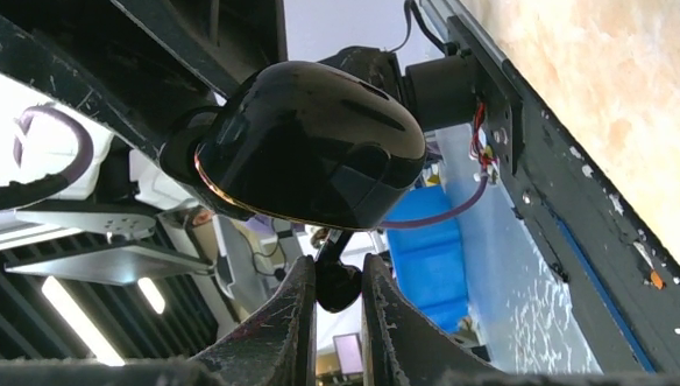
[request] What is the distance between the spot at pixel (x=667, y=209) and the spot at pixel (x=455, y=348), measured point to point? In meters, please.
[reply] About 0.173 meters
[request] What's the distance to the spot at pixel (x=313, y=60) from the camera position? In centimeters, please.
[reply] About 74.8 centimeters
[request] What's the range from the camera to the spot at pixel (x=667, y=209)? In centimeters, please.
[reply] About 20.4 centimeters
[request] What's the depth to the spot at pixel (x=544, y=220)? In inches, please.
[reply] About 13.9 inches
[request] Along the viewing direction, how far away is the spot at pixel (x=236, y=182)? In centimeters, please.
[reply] About 10.2 centimeters
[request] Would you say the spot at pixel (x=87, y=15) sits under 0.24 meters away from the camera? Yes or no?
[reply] Yes
